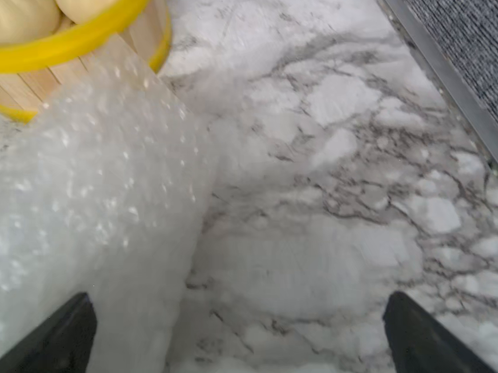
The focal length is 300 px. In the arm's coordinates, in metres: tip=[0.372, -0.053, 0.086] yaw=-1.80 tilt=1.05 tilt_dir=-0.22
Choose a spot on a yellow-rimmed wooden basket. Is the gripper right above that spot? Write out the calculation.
Yellow-rimmed wooden basket: pixel (32, 53)
Where the gripper would land: (243, 331)
Gap right in the image ≈ -0.121 m
Gap up in the image ≈ 0.125 m
Image right, in the arm's axes = (cos(yaw), sin(yaw)) = (cos(-1.80), sin(-1.80)) = (-0.227, -0.974)
Image up, in the arm's axes = (-sin(yaw), cos(yaw)) = (0.974, -0.227)
Move = gap right × image right + gap up × image up = -0.121 × (-0.227, -0.974) + 0.125 × (0.974, -0.227) = (0.149, 0.089) m
Goal = tip + move = (0.372, -0.053) + (0.149, 0.089) = (0.521, 0.036) m
Length of the move = √(0.149² + 0.089²) = 0.174 m
Lined up (within 0.02 m)? 0.174 ≥ 0.02, so no
